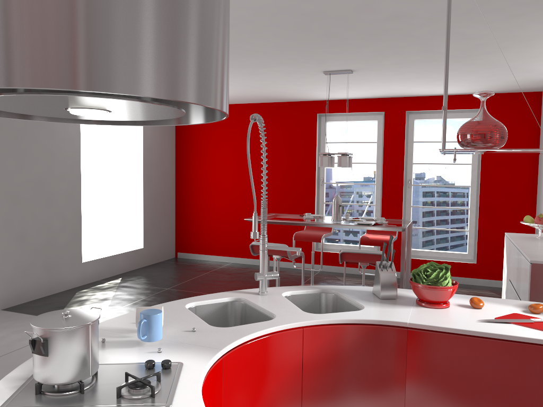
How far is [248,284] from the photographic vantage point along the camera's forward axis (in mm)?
6294

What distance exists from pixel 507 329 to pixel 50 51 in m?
1.95

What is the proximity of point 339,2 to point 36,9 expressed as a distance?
2.57 m

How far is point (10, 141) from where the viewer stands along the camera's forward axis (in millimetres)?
5057

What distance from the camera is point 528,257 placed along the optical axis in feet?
12.1

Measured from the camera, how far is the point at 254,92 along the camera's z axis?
21.2 feet

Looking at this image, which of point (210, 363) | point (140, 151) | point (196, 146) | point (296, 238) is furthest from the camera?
point (196, 146)

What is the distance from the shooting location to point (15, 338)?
13.7ft

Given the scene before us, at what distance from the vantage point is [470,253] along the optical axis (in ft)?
21.6

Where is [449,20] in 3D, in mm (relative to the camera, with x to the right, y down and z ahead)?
(904, -928, 2382)

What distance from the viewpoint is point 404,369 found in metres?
2.04

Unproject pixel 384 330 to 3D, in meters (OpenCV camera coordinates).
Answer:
(0.50, 0.56, 2.06)

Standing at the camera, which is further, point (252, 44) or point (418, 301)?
point (252, 44)

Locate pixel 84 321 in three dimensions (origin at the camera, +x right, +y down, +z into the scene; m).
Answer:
(-0.54, 0.34, 1.35)

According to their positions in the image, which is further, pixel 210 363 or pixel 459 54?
pixel 459 54

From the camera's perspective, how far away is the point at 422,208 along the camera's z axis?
678cm

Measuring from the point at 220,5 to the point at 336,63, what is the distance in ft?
12.8

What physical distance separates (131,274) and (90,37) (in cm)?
642

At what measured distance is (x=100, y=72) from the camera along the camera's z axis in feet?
2.59

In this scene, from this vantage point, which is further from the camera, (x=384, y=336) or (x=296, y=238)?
(x=296, y=238)

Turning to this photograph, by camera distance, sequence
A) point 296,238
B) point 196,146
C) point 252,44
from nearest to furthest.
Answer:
point 252,44 < point 296,238 < point 196,146

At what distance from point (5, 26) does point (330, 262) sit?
6676 mm

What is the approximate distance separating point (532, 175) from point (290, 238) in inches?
137
